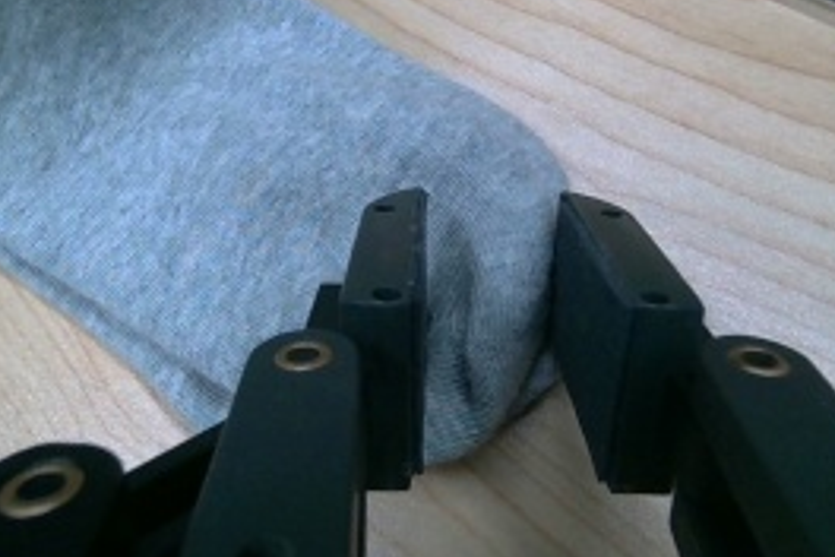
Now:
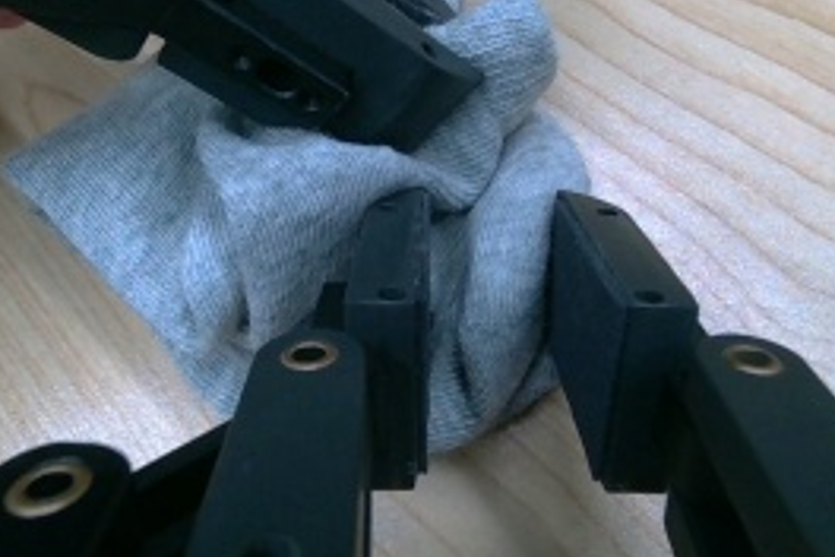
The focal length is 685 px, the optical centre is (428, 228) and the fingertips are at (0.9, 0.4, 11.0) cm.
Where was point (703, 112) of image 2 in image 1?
[518, 46]
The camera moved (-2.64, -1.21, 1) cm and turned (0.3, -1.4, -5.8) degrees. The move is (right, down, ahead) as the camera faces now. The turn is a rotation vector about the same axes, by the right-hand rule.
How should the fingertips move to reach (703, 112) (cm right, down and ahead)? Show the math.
In image 1: (518, 46)
Lens distortion: small
Without the rotation = (518, 46) rotated by (-0.3, 1.4, 5.8) degrees = (553, 60)
Disparity in x = 553 − 703 = -150 px
Pixels from centre = 553 − 428 = 125 px
Depth = (focal length × move right − pixels from centre × move ahead) ÷ disparity = (685 × (-2.64) − 125 × 1) ÷ (-150) = (-1808.4 − 125) ÷ (-150) = -1933.4 ÷ (-150) = 12.9 cm
Right of the camera = (x − centre x) × depth ÷ focal length = (703 − 428) × 12.9 ÷ 685 = 5.2 cm
Down from the camera = (y − centre y) × depth ÷ focal length = (112 − 228) × 12.9 ÷ 685 = -2.2 cm
Offset = (right, down, depth) − fingertips = (5.2, -2.2, 12.9) − (0.9, 0.4, 11.0) = (4.3, -2.6, 1.9) cm
If I closed now, would that point be between the fingertips? no
